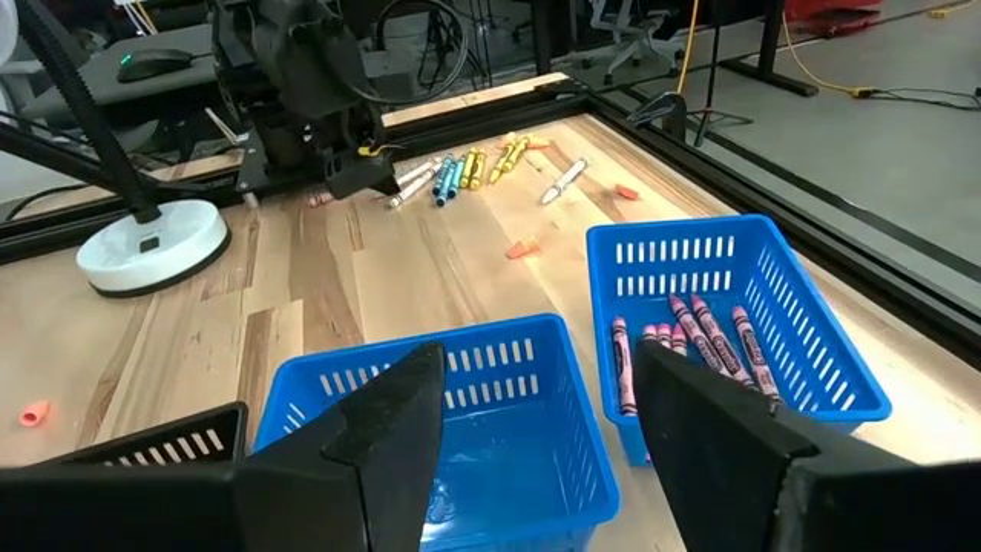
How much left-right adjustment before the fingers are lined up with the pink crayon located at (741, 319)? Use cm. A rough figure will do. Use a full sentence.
To line the gripper up with the pink crayon located at (741, 319), it needs to move 14 cm to the right.
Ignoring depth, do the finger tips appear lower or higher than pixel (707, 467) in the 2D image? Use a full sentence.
The finger tips are higher in the 2D image.
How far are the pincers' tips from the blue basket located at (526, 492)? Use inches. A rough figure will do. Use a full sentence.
The gap from the gripper tips to the blue basket located at (526, 492) is around 6 in.
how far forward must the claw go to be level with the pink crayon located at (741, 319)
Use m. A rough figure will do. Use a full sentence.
The approach depth from the fingertips to the pink crayon located at (741, 319) is about 0.18 m.
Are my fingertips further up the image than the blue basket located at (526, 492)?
Yes.
